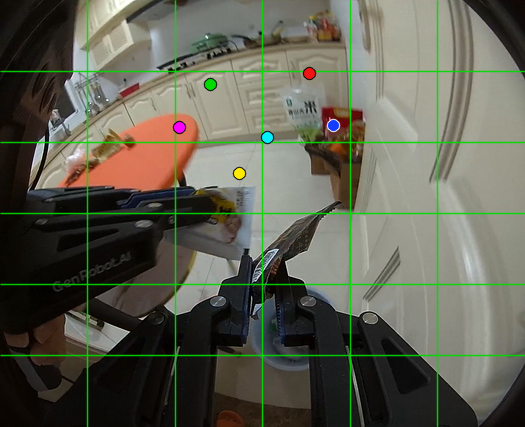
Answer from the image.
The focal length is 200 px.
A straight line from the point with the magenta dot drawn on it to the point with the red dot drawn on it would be 125 centimetres long.
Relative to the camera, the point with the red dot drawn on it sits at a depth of 116 centimetres.
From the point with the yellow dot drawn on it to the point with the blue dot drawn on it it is 74 centimetres.
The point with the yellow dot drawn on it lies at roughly 145 centimetres from the camera.
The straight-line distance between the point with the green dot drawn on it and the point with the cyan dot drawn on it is 68 centimetres.
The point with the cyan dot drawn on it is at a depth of 167 centimetres.
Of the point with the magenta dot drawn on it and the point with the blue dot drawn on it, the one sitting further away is the point with the blue dot drawn on it.
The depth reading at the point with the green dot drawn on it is 137 centimetres.
